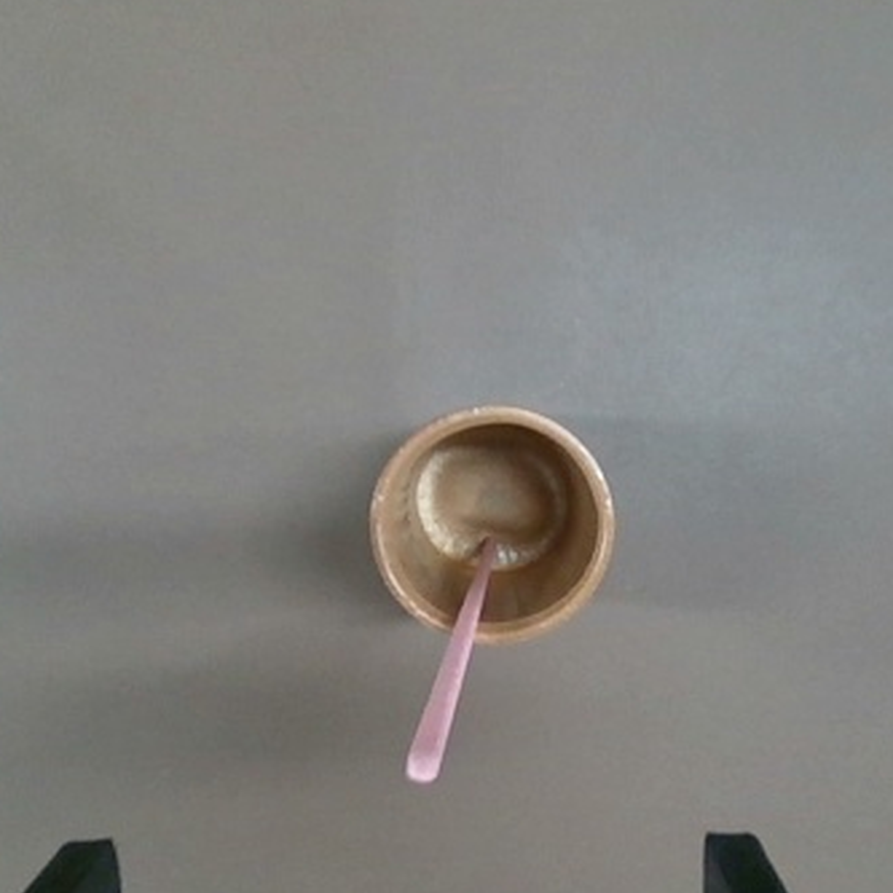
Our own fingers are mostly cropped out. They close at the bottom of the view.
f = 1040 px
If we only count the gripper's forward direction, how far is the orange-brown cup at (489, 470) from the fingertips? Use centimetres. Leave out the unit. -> 29.4
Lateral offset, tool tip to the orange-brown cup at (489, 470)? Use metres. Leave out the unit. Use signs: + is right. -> 0.017
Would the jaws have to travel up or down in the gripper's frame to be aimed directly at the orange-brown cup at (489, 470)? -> up
